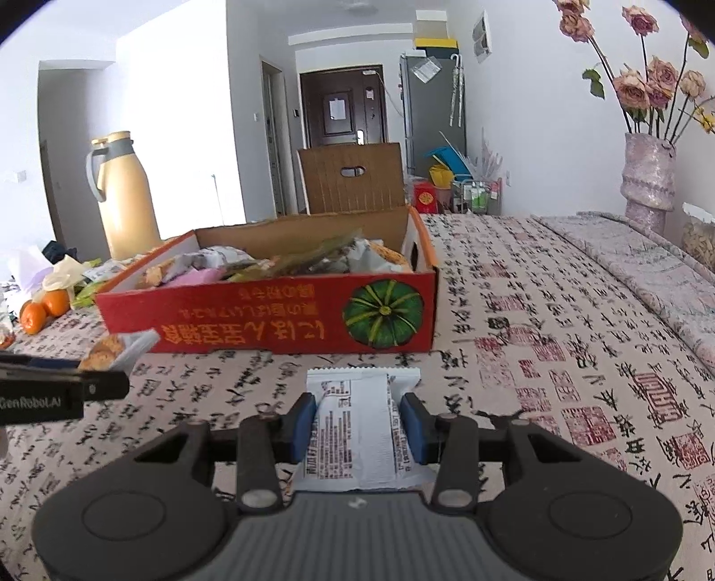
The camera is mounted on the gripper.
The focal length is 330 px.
Would you say the spot at pixel (82, 258) or the spot at pixel (470, 253) is farther from the camera?
The spot at pixel (82, 258).
what is distance of the spot at pixel (317, 83) to the camera
Answer in centimeters. Roughly is fine.
382 cm.
Distance of the spot at pixel (265, 477) relative to the spot at pixel (82, 258) in centimeters? Roughly is fine.
456 cm.
Camera distance of the spot at pixel (566, 491) in centimeters? Roughly is fine.
5 cm.
What's farther from the viewpoint: the spot at pixel (307, 337) or the spot at pixel (265, 477)?
The spot at pixel (307, 337).
